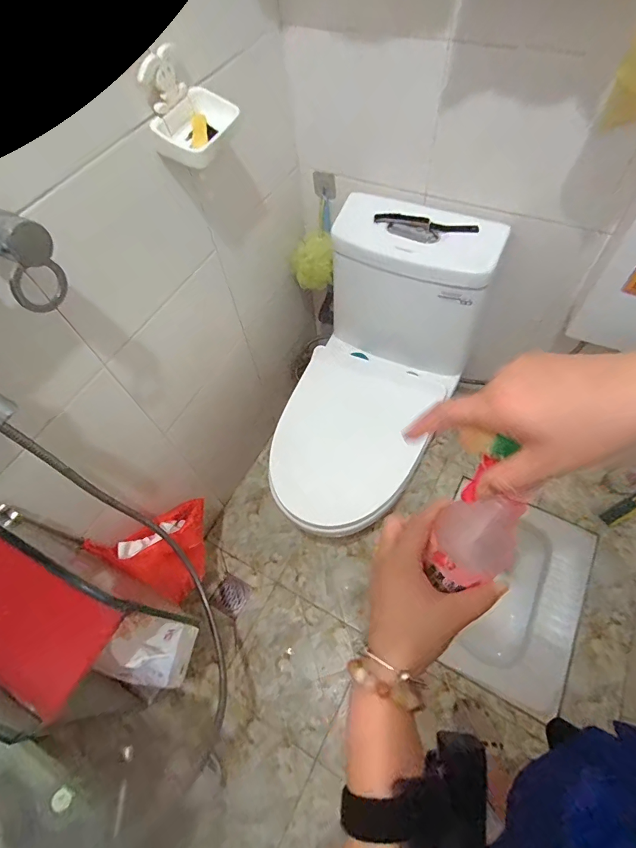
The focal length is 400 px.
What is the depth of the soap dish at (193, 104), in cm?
59.5
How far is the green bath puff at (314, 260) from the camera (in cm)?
107.0
